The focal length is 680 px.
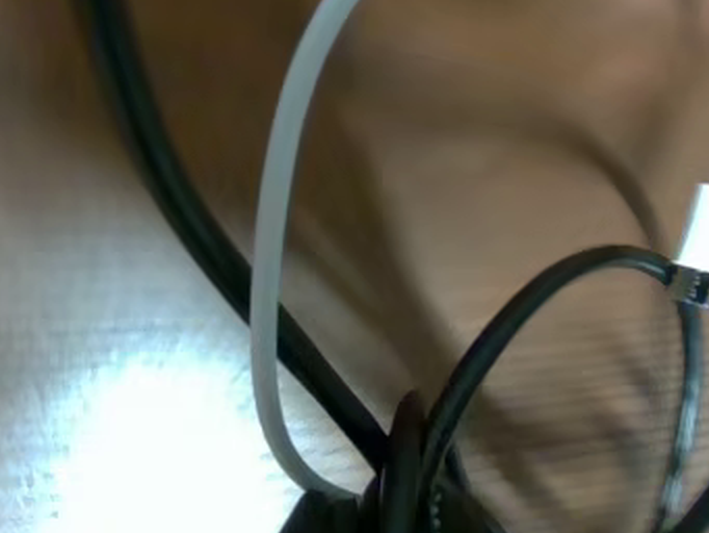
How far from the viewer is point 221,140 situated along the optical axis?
12.4 cm

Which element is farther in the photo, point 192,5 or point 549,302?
point 549,302

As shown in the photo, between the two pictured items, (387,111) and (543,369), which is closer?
(387,111)

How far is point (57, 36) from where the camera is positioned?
112 mm

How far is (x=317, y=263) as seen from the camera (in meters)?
0.136

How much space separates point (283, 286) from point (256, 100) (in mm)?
36

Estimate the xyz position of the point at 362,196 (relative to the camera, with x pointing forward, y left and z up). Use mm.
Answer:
(134, -2, 14)

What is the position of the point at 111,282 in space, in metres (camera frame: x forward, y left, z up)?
(0.127, 0.045, -0.003)

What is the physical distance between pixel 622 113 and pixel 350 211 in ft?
0.205

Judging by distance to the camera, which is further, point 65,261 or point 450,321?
point 450,321

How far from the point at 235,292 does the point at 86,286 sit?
2.7 centimetres

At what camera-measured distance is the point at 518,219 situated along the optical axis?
14.5cm

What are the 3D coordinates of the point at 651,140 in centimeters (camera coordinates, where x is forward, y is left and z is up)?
(14.6, -6.5, 2.8)

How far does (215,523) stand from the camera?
150 millimetres

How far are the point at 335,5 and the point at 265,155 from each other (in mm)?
29

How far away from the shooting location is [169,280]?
0.130 m

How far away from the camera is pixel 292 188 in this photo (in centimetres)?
13.0

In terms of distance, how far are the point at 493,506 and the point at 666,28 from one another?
0.391 ft

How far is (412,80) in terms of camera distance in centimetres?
12.9

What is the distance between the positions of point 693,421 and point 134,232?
150mm

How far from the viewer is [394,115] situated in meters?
0.130
